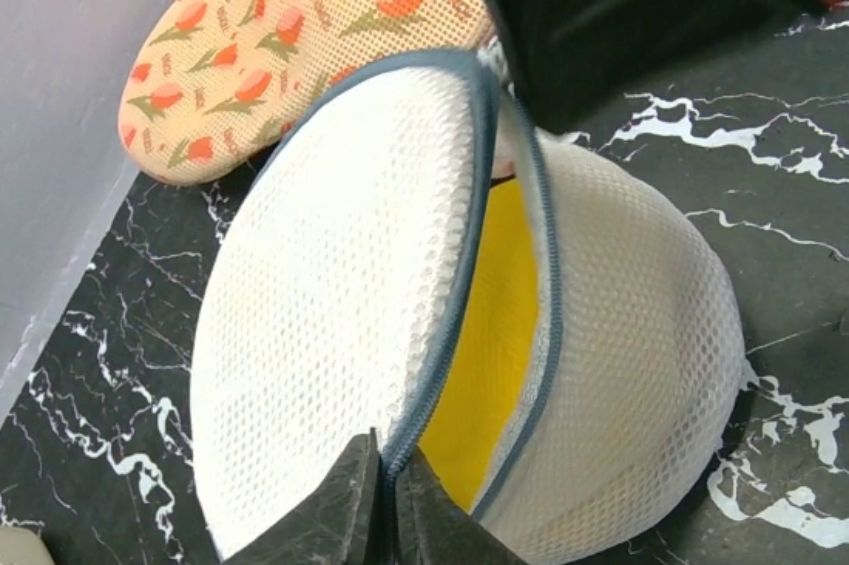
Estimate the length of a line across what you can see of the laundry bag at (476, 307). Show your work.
Real size ≈ 18.0 cm
Edge pixels: (204, 301), (737, 314)
Size in the image = √((737 − 204)² + (314 − 301)²) = 533 px
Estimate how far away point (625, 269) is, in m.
0.184
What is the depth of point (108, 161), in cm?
54.3
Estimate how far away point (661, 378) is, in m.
0.197
